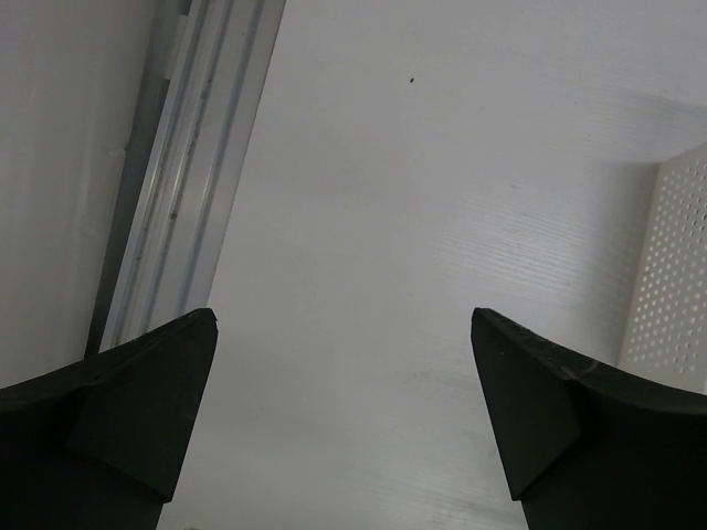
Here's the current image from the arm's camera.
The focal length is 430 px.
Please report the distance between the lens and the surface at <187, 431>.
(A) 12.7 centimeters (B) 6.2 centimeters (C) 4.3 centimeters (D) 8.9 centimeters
A
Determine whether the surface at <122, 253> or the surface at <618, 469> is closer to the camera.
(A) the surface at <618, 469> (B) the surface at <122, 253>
A
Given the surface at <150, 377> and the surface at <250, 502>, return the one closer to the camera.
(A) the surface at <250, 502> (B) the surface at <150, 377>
B
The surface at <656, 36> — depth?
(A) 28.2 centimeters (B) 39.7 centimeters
B
